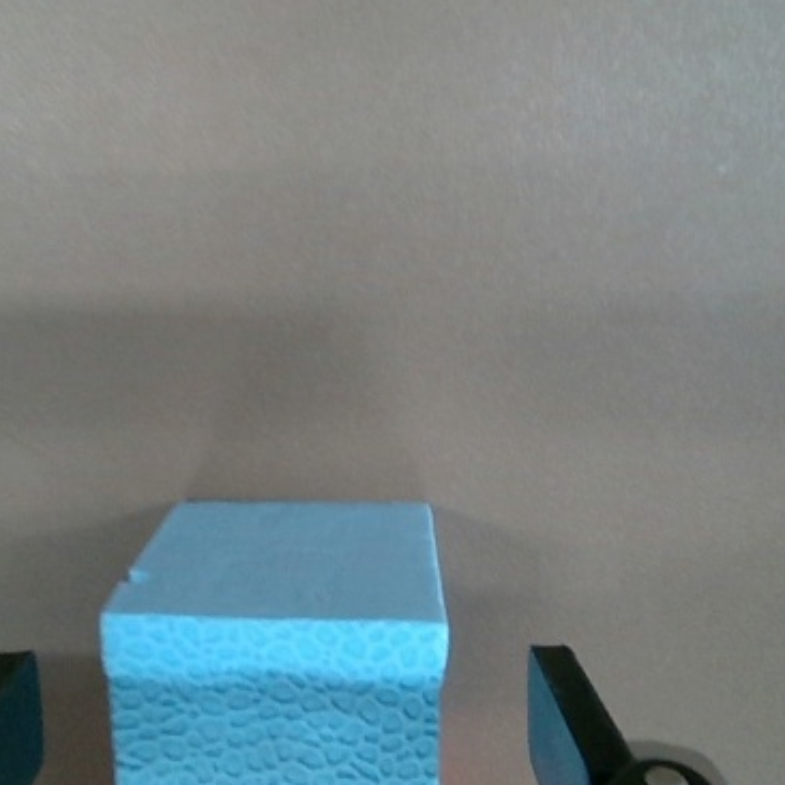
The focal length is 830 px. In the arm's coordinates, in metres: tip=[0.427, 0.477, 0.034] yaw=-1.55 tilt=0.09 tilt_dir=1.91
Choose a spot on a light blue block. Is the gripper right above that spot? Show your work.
Light blue block: pixel (277, 704)
Going straight down, the gripper lands at: (285, 663)
Gap right in the image ≈ 0.002 m
Gap up in the image ≈ 0.005 m (measured parallel to the ground, though from here the point appears below the landing spot)
Image right, in the arm's axes = (cos(yaw), sin(yaw)) = (cos(-1.55), sin(-1.55)) = (0.021, -1.000)
Image up, in the arm's axes = (-sin(yaw), cos(yaw)) = (1.000, 0.021)
Move = gap right · image right + gap up · image up = 0.002 · (0.021, -1.000) + 0.005 · (1.000, 0.021) = (0.005, -0.002) m
Target = tip + move = (0.427, 0.477) + (0.005, -0.002) = (0.432, 0.475) m
Length of the move = √(0.005² + (-0.002)²) = 0.005 m
Lined up (within 0.02 m)? 0.005 < 0.02, so yes
